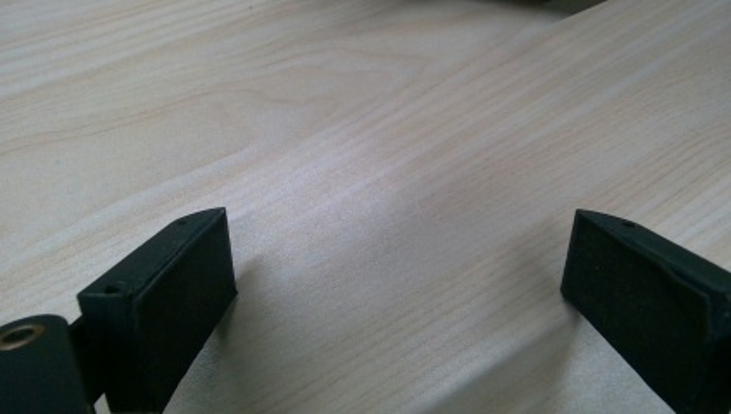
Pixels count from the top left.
How much distance separates the camera from the spot at pixel (493, 28)? Roughly is fine.

184 mm

Need to know if the spot at pixel (114, 230) is further from the camera than the spot at pixel (150, 73). (Y/N)

N

Is the spot at pixel (426, 171) less than 350 mm out from the lens? (Y/N)

Y

Guess how far the spot at pixel (462, 50) is from the lens. Roughly is fine.

177 mm

